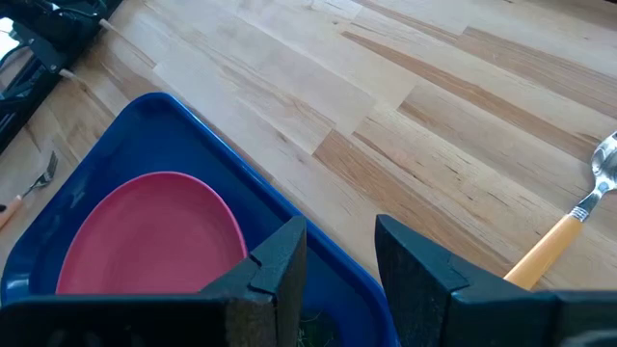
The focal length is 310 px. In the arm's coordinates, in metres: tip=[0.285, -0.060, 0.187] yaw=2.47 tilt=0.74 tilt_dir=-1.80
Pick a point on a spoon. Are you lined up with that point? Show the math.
Spoon: at (569, 227)
Spot straight below the gripper: (405, 253)
Offset right in the picture ≈ 0.129 m
Offset up in the picture ≈ 0.018 m
Picture right, in the arm's axes = (cos(yaw), sin(yaw)) = (cos(2.47), sin(2.47)) = (-0.783, 0.622)
Picture up, in the arm's axes = (-sin(yaw), cos(yaw)) = (-0.622, -0.783)
Move = offset right · picture right + offset up · picture up = 0.129 · (-0.783, 0.622) + 0.018 · (-0.622, -0.783) = (-0.112, 0.066) m
Goal = tip + move = (0.285, -0.060) + (-0.112, 0.066) = (0.173, 0.006) m
Length of the move = √((-0.112)² + 0.066²) = 0.130 m
Lined up (within 0.02 m)? 0.130 ≥ 0.02, so no
